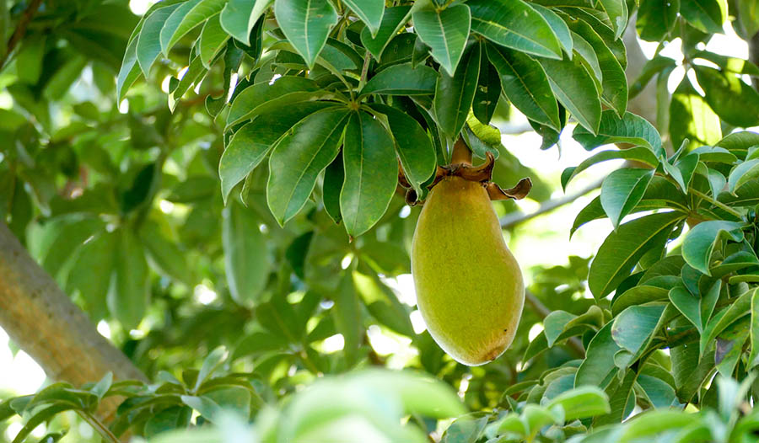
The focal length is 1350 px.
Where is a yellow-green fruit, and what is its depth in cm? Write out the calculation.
Pixel: (465, 274)
Opposite edges: (449, 178), (482, 363)
Size in the image = sqrt((482 - 449)^2 + (363 - 178)^2) = 188 px
Actual size ≈ 17.5 cm
Depth = focal length * actual size / size in the image = 1350 * 17.5 / 188 = 125.7 cm
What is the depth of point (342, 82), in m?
1.262
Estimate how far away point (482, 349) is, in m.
1.251
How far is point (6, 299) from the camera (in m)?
1.705
